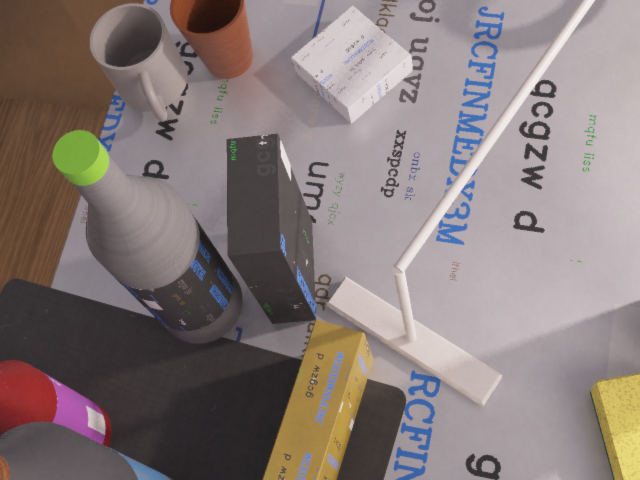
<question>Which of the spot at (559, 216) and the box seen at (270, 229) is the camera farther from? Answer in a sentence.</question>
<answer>The spot at (559, 216) is further.</answer>
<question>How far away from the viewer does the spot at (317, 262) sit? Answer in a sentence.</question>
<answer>Its depth is about 0.861 m.</answer>
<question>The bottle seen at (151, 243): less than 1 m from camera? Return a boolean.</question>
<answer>True</answer>
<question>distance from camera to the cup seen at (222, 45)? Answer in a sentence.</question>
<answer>The cup seen at (222, 45) sits about 0.881 m away.</answer>
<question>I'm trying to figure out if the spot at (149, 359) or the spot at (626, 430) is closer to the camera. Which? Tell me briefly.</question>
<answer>Looks like the spot at (626, 430).</answer>
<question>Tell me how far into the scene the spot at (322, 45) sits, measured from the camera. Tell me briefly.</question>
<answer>About 0.912 m.</answer>
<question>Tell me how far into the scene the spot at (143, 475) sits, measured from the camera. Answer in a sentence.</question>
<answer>I'd say 0.674 m.</answer>
